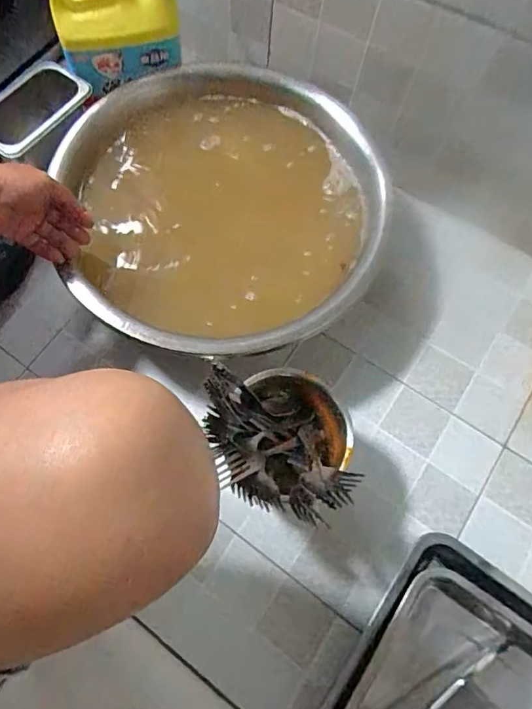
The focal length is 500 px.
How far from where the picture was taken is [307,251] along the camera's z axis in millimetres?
673

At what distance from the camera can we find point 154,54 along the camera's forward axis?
26.96 inches

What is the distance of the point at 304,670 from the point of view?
622mm

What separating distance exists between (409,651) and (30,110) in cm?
86.9

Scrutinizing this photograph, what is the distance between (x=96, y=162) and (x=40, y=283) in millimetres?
203

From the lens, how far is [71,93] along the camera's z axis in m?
0.685

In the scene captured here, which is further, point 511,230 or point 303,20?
point 511,230

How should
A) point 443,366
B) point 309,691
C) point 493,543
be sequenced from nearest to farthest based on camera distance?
point 309,691, point 493,543, point 443,366

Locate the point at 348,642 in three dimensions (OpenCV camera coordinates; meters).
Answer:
(0.091, 0.337, 0.629)

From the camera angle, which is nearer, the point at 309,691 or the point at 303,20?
the point at 309,691

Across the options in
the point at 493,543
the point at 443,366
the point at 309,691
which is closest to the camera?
the point at 309,691

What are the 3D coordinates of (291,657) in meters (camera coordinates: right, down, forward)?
(0.025, 0.358, 0.627)

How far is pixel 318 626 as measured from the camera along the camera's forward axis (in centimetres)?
63.8

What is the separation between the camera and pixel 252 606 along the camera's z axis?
2.121 ft

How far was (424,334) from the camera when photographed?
2.478 feet

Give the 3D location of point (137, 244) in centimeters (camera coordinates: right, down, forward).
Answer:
(-19.8, -17.0, 73.3)

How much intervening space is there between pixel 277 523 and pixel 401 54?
2.078 feet

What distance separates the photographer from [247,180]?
2.350ft

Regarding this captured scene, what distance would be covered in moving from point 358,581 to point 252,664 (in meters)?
0.161

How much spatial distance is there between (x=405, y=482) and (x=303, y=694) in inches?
10.93

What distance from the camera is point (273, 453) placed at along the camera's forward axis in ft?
1.855

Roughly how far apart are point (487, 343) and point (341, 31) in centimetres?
47.8
